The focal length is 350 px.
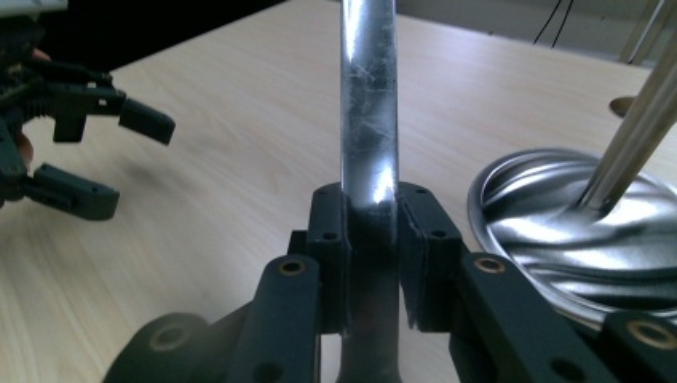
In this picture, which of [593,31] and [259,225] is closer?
[259,225]

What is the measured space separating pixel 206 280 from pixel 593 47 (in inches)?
55.89

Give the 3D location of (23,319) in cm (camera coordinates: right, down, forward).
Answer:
(-19.6, 8.1, 21.6)

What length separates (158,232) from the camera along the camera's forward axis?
25.8 cm

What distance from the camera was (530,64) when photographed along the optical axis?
0.385 m

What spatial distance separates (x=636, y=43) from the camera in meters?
1.047

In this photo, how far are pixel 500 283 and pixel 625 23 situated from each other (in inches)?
55.60

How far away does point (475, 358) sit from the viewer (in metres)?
0.064

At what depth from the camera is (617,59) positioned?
3.694 ft

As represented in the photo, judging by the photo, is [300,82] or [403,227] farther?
[300,82]

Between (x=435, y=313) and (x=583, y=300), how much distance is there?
166 mm

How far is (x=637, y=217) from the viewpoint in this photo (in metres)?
0.221

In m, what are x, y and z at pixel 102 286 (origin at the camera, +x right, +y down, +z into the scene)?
(-0.155, 0.063, 0.228)

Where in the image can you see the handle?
(368, 120)

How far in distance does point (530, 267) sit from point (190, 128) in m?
0.327

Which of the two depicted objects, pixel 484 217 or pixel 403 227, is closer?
pixel 403 227

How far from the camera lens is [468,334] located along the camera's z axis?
6.7 centimetres

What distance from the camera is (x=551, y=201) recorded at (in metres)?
0.243
